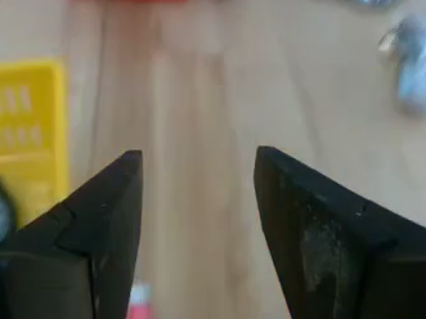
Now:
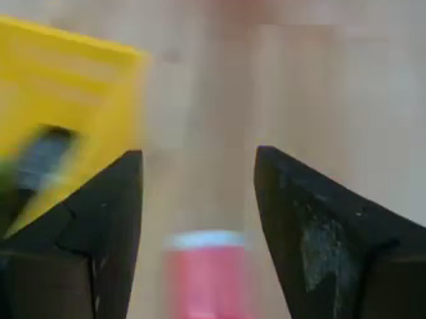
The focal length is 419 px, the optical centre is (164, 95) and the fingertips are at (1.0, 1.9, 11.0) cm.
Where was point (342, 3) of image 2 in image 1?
[227, 32]
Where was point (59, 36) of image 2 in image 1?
out of view
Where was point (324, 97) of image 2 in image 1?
[218, 126]
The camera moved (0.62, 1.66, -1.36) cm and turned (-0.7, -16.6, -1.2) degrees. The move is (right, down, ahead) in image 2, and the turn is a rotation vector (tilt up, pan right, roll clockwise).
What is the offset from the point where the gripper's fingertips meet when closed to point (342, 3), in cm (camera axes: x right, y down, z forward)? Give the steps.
Same point in image 1: (227, 32)
Lens distortion: small, but there's too little parallax to triangulate reliably
Depth ≈ 27.4 cm
Right of the camera = (x - centre x) * depth / focal length = (342 - 164) * 27.4 / 419 = 11.6 cm
Down from the camera = (y - centre y) * depth / focal length = (3 - 95) * 27.4 / 419 = -6.0 cm
From the fingertips = (right, down, depth) - fingertips = (11.6, -6.0, 27.4) - (1.0, 1.9, 11.0) = (10.6, -7.9, 16.4) cm
Is that point where the fingertips would close? no
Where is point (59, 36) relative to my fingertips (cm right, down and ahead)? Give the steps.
Same point in image 1: out of view, so can't triangulate
Depth ≈ 21.6 cm
Right of the camera = (x - centre x) * depth / focal length = (59 - 164) * 21.6 / 419 = -5.4 cm
Down from the camera = (y - centre y) * depth / focal length = (36 - 95) * 21.6 / 419 = -3.0 cm
From the fingertips = (right, down, depth) - fingertips = (-5.4, -3.0, 21.6) - (1.0, 1.9, 11.0) = (-6.4, -4.9, 10.6) cm
Is that point where the fingertips would close? no
